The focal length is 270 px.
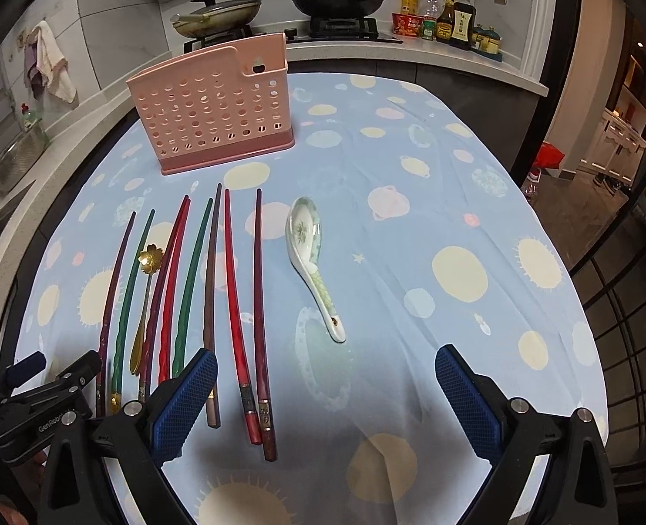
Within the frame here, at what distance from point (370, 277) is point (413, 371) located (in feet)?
0.258

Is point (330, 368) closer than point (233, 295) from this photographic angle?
Yes

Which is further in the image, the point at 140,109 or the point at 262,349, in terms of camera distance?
the point at 140,109

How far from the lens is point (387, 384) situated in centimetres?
15.8

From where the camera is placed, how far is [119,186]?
0.300 metres

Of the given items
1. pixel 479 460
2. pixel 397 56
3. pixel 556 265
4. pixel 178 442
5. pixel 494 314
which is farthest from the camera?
pixel 397 56

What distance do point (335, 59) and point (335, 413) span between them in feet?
2.513

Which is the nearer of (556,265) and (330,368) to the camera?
(330,368)

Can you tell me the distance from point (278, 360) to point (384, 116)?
378 millimetres

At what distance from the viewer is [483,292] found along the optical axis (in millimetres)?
194

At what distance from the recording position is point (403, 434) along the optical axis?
0.449 ft

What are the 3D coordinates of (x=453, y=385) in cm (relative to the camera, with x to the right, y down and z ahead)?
(5.1, 4.7, 8.8)

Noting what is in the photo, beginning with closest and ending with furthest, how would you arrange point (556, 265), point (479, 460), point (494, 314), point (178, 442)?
point (178, 442)
point (479, 460)
point (494, 314)
point (556, 265)

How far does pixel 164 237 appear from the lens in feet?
0.784

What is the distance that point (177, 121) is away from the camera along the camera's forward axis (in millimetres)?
252

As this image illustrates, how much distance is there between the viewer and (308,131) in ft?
1.120

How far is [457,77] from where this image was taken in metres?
0.602

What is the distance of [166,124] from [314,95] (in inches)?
11.22

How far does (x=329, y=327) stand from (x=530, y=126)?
43.70 inches

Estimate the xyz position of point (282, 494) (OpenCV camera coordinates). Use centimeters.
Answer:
(-2.6, 13.9, 11.6)

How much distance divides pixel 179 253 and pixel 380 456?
0.753ft

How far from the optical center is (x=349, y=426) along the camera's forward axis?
0.143 meters

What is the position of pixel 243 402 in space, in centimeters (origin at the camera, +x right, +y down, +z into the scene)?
(-5.1, 8.9, 15.1)
